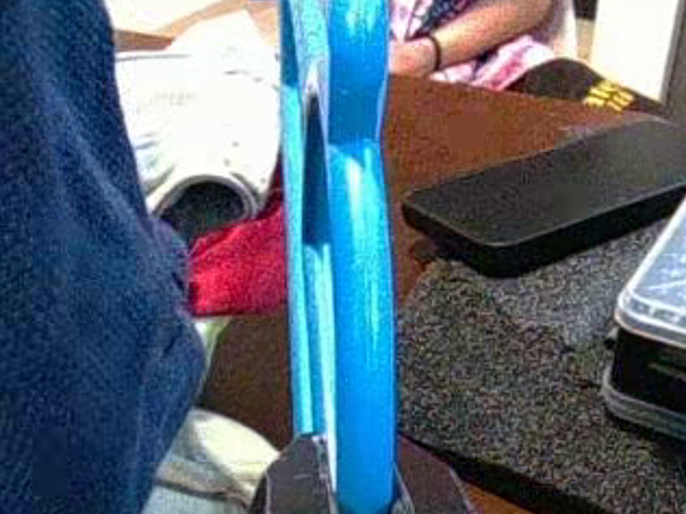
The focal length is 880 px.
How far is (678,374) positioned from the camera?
0.861ft

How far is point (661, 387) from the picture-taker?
0.27 m

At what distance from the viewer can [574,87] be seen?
107.9 cm

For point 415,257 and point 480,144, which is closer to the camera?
point 415,257

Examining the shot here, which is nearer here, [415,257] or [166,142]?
[166,142]

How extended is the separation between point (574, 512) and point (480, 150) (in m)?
0.27

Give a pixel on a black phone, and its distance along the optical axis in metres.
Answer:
[556, 196], 0.391 metres

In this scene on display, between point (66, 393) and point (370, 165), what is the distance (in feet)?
0.14

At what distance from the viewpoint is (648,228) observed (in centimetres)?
38.2

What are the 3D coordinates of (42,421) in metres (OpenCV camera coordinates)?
(-0.032, 0.018, 0.091)

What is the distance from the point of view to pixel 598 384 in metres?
0.30

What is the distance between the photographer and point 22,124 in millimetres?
83

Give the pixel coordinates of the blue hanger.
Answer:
[337,272]

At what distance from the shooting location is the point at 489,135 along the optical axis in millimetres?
505

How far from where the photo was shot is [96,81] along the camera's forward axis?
105 millimetres

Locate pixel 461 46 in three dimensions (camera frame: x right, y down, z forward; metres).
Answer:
(0.140, -0.249, 1.103)

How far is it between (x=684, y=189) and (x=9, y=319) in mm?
354

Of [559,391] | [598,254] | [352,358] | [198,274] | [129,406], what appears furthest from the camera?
[598,254]

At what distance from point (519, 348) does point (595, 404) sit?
0.04 metres
